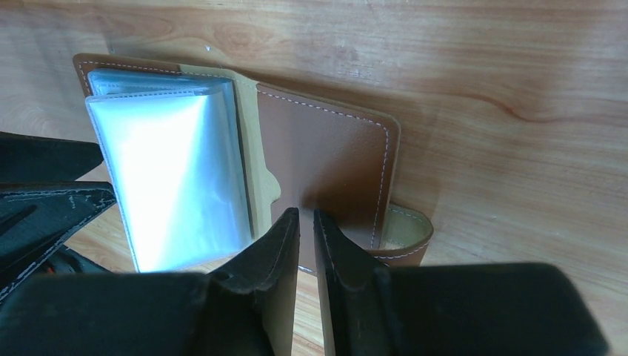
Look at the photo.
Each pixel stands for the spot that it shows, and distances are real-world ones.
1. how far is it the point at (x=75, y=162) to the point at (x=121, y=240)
12.1 cm.
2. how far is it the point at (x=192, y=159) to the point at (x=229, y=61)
4.6 cm.
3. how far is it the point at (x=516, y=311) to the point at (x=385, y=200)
9.4 cm.
